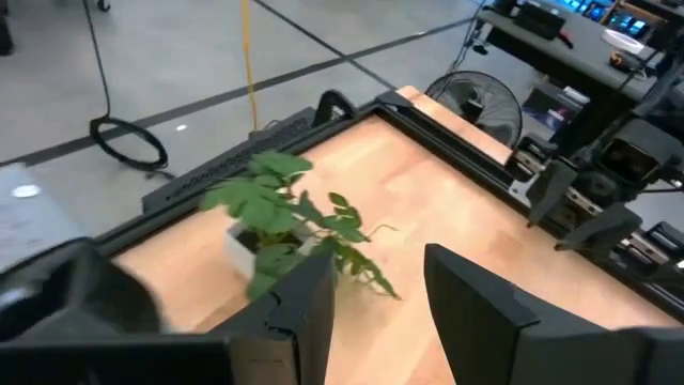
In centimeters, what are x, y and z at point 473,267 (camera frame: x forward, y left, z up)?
(8.5, -3.2, -1.8)

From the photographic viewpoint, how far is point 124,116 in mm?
1664

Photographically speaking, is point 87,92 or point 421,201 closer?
point 421,201

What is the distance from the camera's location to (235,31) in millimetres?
2561

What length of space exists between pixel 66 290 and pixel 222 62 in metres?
2.339

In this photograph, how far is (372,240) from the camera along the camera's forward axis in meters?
0.467

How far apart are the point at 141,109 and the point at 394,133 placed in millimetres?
1581

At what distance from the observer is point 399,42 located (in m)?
3.295

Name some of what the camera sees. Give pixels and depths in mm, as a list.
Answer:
- desk fan (476, 102): 1777 mm

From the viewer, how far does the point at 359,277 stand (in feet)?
1.383

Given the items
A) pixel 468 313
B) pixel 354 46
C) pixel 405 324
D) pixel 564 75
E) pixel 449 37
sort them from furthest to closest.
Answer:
pixel 449 37
pixel 354 46
pixel 564 75
pixel 405 324
pixel 468 313

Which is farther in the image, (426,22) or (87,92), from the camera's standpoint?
(426,22)

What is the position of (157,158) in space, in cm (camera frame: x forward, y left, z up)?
(149.5, 81.4, 16.1)

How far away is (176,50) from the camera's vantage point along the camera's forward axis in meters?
2.166

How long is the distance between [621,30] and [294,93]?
1656 millimetres

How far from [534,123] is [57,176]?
2978mm

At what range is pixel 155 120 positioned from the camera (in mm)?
1707

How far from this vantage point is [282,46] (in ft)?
8.525
